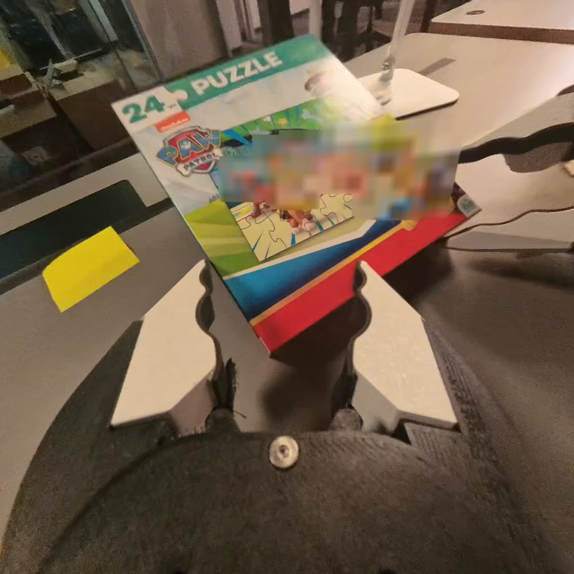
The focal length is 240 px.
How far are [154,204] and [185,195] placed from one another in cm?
16.7

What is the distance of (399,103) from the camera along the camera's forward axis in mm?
350

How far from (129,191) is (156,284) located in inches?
7.07

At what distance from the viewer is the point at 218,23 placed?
9.711 feet

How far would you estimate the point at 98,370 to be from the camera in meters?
0.070

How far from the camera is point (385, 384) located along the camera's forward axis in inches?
2.69

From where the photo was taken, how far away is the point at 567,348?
14.9cm

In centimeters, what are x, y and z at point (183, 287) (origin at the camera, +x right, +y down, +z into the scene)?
(-4.6, 0.0, 10.6)

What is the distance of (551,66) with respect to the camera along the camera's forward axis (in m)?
0.360

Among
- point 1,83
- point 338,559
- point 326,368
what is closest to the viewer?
point 338,559

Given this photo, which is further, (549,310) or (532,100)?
(532,100)

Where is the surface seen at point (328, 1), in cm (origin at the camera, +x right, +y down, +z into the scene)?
(40.4, -283.6, 239.6)

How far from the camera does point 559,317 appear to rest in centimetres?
16.0

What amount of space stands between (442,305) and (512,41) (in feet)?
1.966

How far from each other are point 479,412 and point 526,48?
0.659 m

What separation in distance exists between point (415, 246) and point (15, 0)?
6313mm

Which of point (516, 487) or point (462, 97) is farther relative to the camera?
point (462, 97)

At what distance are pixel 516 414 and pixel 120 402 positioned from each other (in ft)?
0.612

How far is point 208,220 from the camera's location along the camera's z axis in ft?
0.509

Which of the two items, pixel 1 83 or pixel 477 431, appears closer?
pixel 477 431

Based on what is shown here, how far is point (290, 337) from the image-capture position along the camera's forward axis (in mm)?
136

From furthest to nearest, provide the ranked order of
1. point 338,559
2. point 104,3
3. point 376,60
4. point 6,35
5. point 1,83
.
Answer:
point 6,35, point 104,3, point 1,83, point 376,60, point 338,559

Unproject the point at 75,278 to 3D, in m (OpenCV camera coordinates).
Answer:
(-0.207, -0.009, 0.236)
